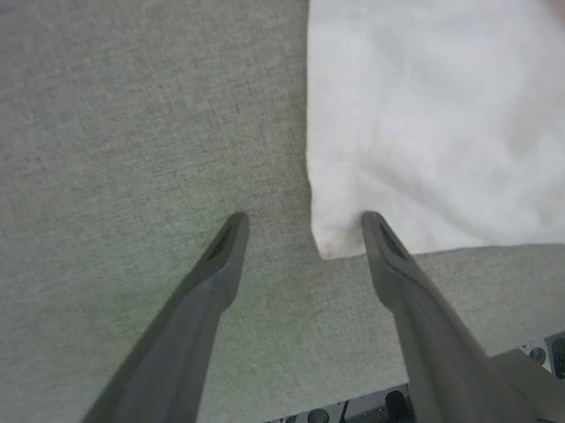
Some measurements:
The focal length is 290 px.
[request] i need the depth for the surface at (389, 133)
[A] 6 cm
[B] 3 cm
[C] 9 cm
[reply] C
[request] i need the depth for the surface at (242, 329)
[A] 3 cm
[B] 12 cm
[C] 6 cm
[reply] B
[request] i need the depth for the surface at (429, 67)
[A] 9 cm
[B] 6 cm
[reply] A
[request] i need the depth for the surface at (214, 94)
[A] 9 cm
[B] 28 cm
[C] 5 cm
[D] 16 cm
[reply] A
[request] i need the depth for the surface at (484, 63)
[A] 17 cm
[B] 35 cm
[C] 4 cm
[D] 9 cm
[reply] D
